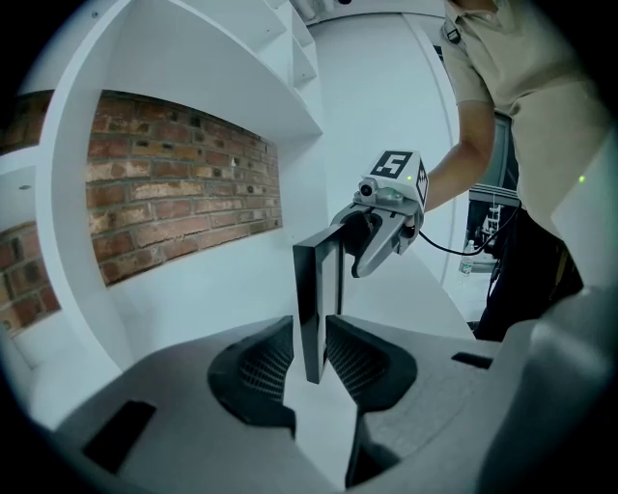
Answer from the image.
how far is it the point at <182, 325> to the brick wall at pixel <184, 184>
Measure in millimetres. Digits only.
398
Of the brick wall at pixel <184, 184> and the point at <182, 325>, which lies nearer to the camera?
point at <182, 325>
Can you tell if the point at <414, 232> is closer to the camera than the point at <202, 150>? (Y/N)
Y
From the camera's point of view, how much farther is the point at <198, 172> than the point at <316, 315> in millimetres? Digits only.
273
How far away from the viewer does the point at <337, 353> sit in millimetres? Digits only.
97
Please report the distance between the lens and the point at <344, 321>. Measure in millimetres. Digits only.
96
Straight-line distance, the point at <316, 315> to the point at <198, 172> in millimetres? Digits only.
552
